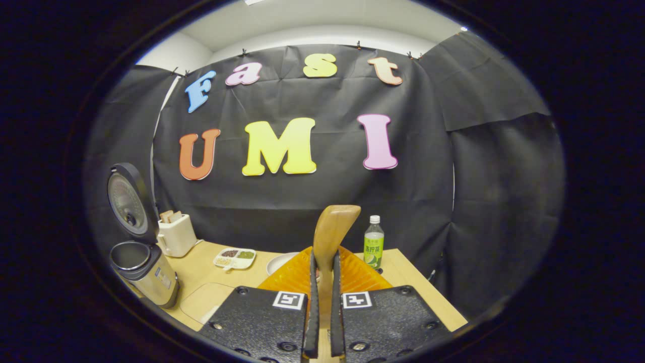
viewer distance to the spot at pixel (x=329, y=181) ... 731mm
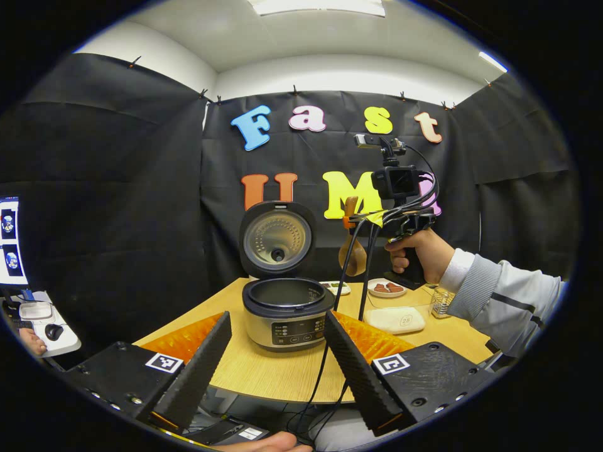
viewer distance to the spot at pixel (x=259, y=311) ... 382mm
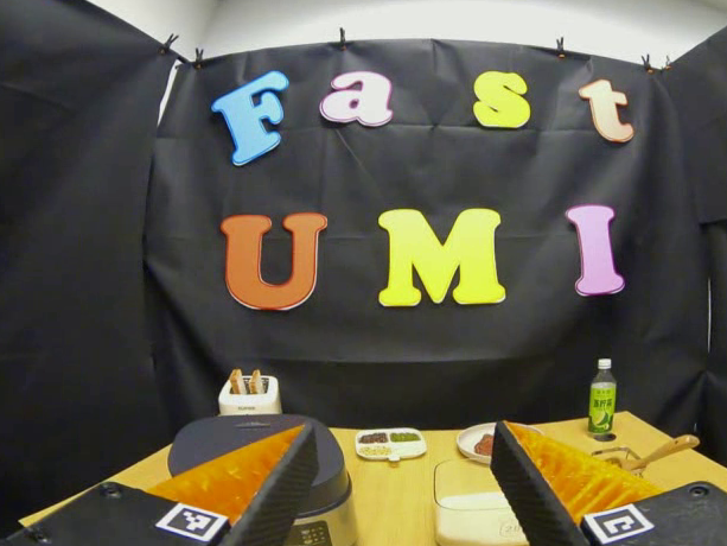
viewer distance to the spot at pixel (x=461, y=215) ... 971mm
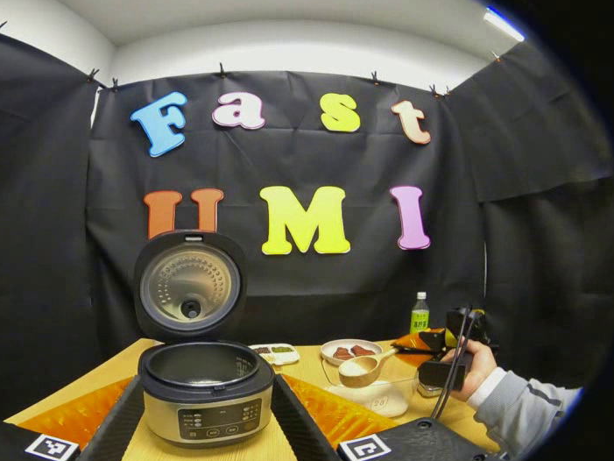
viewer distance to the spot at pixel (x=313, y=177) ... 1082mm
